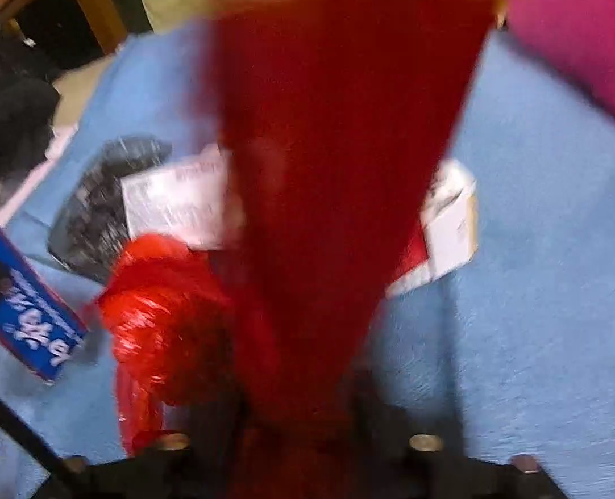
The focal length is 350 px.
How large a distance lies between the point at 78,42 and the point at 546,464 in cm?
113.1

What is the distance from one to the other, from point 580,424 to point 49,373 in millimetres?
248

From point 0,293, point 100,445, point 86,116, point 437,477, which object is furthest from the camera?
point 86,116

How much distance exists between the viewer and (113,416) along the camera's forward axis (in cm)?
14.7

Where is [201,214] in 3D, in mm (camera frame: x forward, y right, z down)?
(162, -51, -17)

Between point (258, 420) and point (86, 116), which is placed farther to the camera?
point (86, 116)

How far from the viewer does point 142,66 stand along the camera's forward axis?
17.95 inches

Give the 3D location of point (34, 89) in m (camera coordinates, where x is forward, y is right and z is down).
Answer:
(0.471, -0.521, -0.331)

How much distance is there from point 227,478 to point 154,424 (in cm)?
7.6

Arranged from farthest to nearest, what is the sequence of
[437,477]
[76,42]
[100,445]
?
[76,42] > [100,445] > [437,477]

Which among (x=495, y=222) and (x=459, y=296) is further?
(x=495, y=222)

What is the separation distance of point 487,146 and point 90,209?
0.883 feet

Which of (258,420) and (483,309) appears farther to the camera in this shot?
(483,309)

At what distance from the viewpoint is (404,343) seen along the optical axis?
0.447ft

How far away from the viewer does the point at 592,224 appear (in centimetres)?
15.1

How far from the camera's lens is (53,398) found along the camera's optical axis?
16.0 centimetres

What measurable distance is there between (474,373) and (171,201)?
16.1cm

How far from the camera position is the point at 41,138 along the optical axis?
501 millimetres

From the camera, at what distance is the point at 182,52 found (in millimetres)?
447

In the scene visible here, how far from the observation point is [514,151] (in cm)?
19.8

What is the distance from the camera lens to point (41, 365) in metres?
0.132

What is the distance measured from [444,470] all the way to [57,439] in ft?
0.665

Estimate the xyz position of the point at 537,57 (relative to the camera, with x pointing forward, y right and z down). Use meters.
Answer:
(0.325, 0.292, -0.253)
